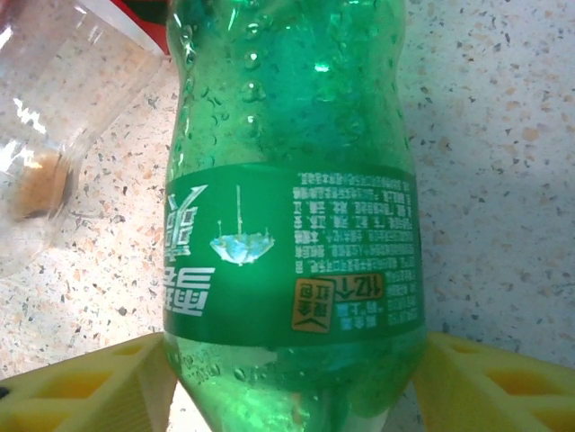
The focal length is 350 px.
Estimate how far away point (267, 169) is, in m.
0.071
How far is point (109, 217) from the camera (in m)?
0.144
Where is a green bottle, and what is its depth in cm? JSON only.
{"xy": [287, 208], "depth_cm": 7.0}
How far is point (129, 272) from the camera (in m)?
0.138
